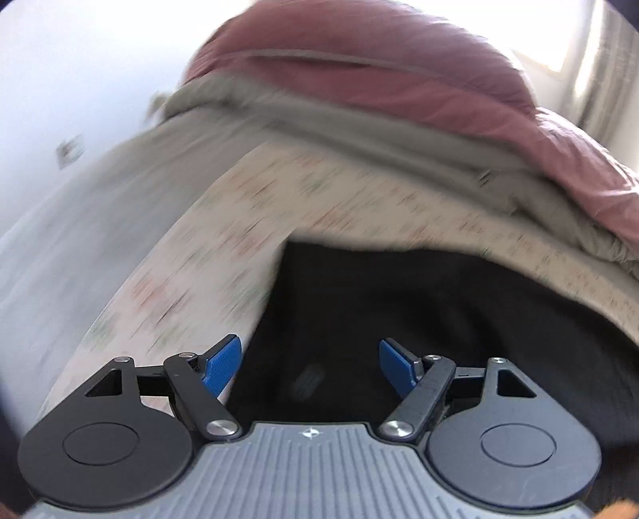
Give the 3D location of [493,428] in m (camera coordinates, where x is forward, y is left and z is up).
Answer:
(0.054, -0.042, -0.037)

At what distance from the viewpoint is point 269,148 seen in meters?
0.432

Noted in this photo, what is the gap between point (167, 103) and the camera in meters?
0.532

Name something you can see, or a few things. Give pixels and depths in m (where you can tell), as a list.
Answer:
- patterned cream bedsheet (224, 240): 0.296 m
- pale wall (72, 80)
- grey blanket (360, 132): 0.468 m
- pink duvet (399, 68): 0.408 m

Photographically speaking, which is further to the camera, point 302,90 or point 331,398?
point 302,90

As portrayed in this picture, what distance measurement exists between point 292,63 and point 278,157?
0.744 ft

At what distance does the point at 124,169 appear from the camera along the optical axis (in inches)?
13.57

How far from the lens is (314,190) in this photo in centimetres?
37.2

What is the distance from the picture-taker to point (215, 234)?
0.300 meters

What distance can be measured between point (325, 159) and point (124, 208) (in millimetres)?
295

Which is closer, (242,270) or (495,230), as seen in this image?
(242,270)

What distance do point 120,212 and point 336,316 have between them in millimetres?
275

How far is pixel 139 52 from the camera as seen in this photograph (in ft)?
2.360

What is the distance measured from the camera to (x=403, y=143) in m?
0.452

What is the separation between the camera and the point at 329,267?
28.6 cm

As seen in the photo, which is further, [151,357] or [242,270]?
[242,270]

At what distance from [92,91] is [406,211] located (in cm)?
104.5

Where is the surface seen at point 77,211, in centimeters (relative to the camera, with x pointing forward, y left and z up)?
(28.0, 29.7, 7.4)
